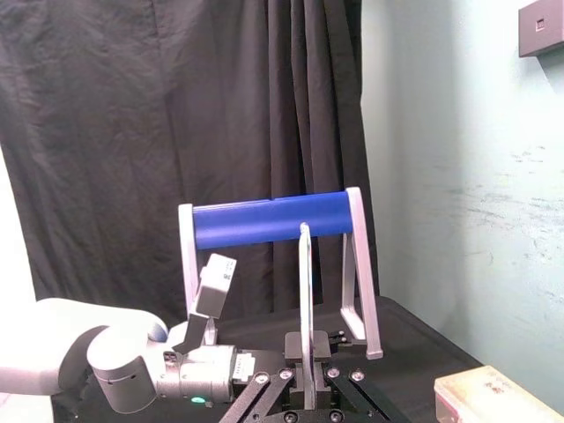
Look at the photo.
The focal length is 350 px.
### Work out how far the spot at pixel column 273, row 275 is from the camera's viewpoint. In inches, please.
45.6 inches.

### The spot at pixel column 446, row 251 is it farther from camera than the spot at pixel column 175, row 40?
No.

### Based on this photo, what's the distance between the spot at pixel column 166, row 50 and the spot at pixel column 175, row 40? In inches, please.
1.8 inches.

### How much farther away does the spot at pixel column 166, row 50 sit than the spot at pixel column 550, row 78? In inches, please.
21.1 inches.

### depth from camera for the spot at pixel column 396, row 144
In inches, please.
46.6 inches.

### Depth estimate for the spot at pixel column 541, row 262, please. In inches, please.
27.7 inches.

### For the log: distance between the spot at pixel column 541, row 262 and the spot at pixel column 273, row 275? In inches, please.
28.8 inches.

